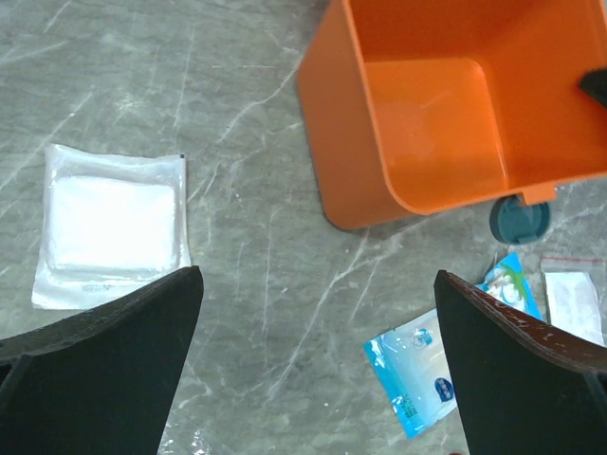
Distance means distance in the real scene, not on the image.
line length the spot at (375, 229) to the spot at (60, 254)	24 centimetres
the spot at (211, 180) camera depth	32 centimetres
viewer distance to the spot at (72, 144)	30 centimetres
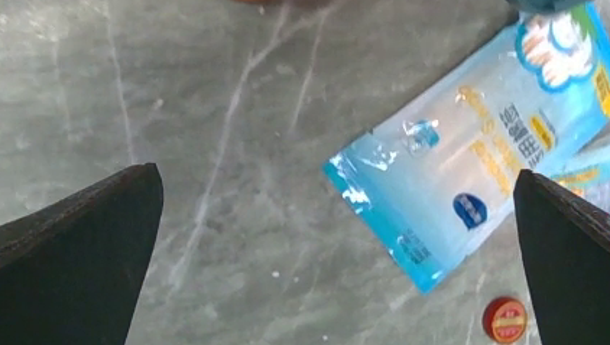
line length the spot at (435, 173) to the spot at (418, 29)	7 centimetres
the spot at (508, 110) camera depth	32 centimetres
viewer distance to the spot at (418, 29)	31 centimetres
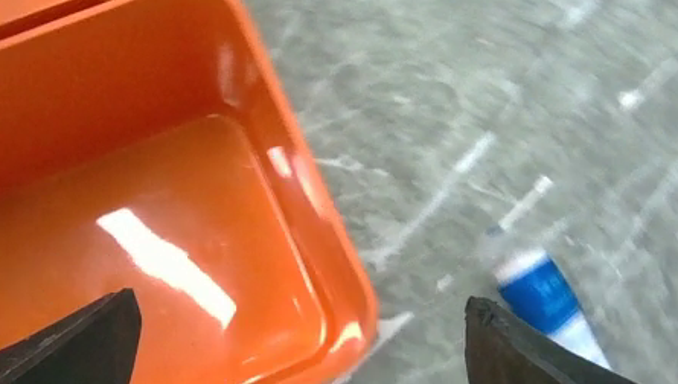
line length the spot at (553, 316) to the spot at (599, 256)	6 centimetres
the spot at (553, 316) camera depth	33 centimetres
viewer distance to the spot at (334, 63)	38 centimetres
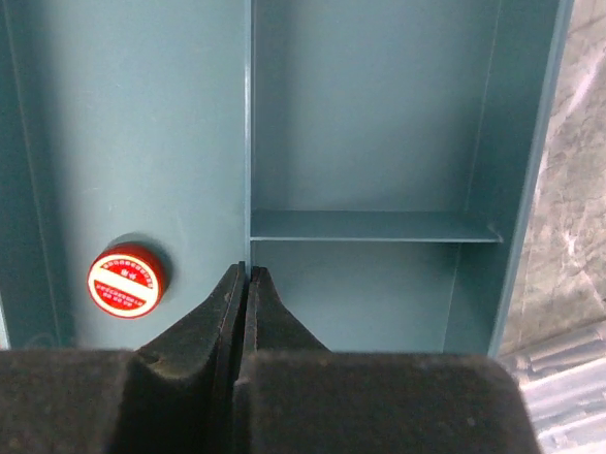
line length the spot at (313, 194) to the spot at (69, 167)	8 centimetres
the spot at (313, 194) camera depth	15 centimetres
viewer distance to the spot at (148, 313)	16 centimetres
